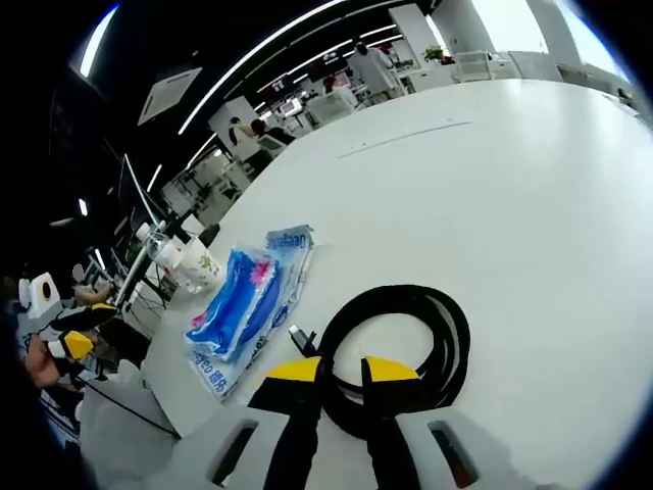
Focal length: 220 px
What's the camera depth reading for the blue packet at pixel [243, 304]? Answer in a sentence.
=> I'd estimate 0.221 metres.
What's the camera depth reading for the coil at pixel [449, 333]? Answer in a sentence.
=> I'd estimate 0.115 metres.
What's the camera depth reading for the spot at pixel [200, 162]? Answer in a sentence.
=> I'd estimate 3.723 metres.
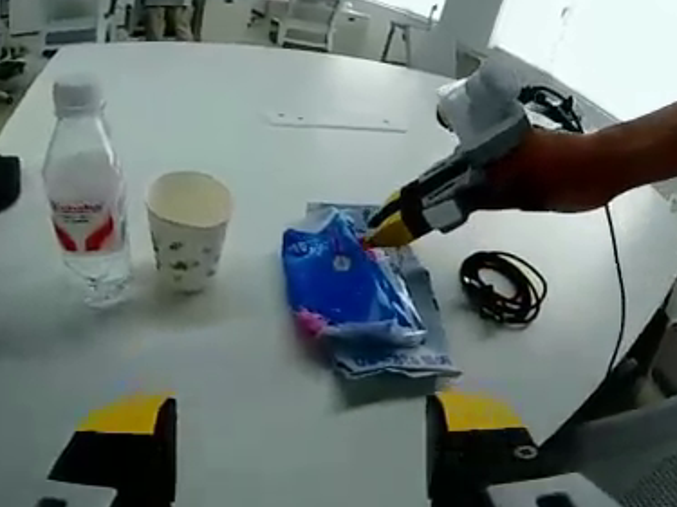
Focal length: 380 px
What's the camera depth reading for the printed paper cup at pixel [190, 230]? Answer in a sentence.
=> I'd estimate 0.245 metres.
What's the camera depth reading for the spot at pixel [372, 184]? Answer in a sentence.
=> I'd estimate 0.523 metres.
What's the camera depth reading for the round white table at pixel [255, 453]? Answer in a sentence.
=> I'd estimate 0.220 metres.
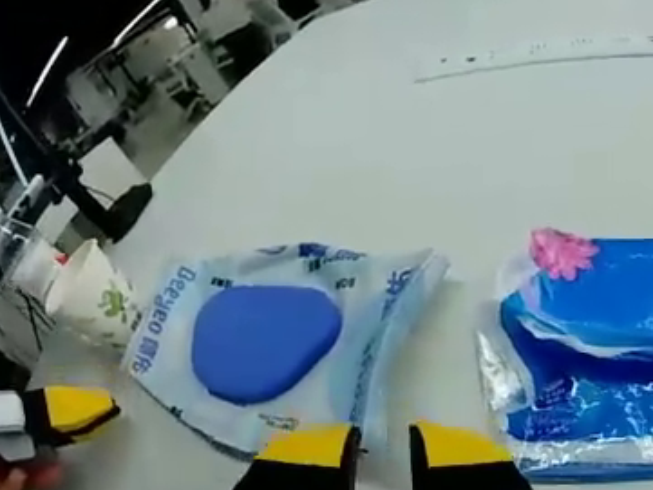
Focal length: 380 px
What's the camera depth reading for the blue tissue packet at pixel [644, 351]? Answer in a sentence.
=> I'd estimate 0.094 metres.
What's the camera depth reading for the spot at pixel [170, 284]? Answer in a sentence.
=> I'd estimate 0.274 metres.
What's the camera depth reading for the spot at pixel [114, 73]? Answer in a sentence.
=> I'd estimate 4.023 metres.
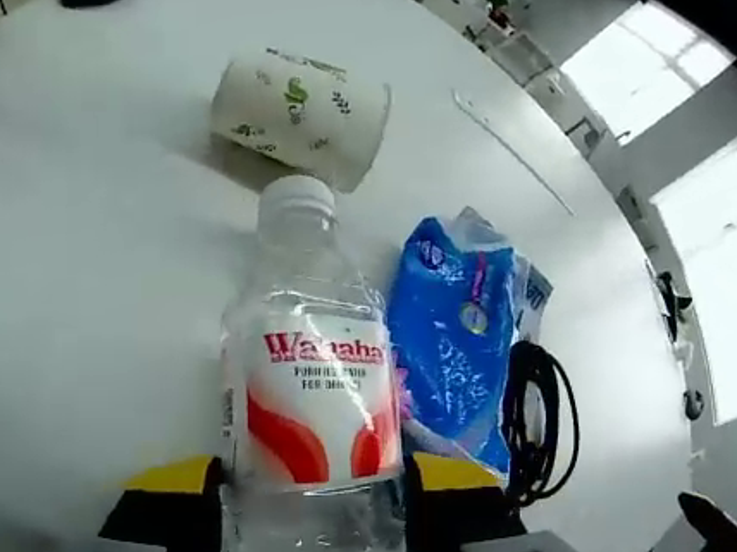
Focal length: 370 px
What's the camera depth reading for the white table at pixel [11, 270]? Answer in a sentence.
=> I'd estimate 0.090 metres.
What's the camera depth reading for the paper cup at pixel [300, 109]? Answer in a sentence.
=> I'd estimate 0.150 metres.
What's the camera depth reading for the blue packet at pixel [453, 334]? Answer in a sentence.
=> I'd estimate 0.179 metres.
